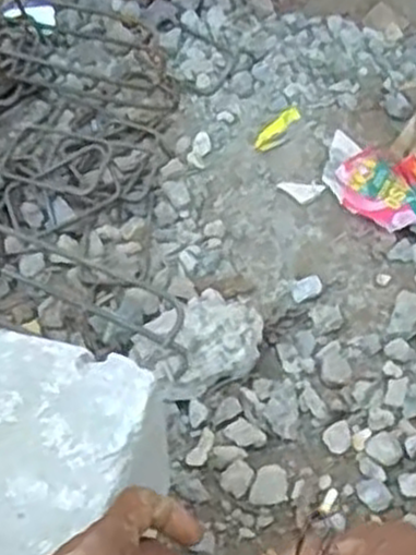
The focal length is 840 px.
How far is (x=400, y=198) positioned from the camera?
884 millimetres

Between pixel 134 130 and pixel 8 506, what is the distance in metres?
0.545

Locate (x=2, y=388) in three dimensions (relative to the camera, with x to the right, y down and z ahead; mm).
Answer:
(-131, 72, 543)

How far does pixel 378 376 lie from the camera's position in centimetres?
76.7

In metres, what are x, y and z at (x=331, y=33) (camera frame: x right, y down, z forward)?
(0.154, -0.304, 1.058)

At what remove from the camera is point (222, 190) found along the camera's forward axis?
2.961 ft

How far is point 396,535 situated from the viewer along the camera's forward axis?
0.372 meters

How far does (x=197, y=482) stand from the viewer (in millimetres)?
714

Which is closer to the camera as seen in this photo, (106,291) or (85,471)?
(85,471)

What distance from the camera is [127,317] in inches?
32.07

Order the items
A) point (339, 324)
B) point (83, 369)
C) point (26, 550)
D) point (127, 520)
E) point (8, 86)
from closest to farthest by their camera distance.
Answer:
point (127, 520) < point (26, 550) < point (83, 369) < point (339, 324) < point (8, 86)

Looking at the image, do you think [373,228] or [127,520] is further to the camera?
[373,228]

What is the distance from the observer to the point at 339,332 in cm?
79.8

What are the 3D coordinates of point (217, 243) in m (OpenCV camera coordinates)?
(0.010, -0.034, 0.867)

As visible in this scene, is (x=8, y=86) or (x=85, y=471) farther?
(x=8, y=86)

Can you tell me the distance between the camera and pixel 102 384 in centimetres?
54.7

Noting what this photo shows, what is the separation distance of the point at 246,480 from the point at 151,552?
0.902 feet

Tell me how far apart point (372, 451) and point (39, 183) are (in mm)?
442

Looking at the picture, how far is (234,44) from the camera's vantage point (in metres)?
1.009

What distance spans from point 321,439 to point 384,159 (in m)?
0.334

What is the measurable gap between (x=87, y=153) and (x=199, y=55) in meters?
0.204

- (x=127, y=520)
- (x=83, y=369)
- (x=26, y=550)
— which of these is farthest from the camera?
(x=83, y=369)

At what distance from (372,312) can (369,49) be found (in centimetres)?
39.1
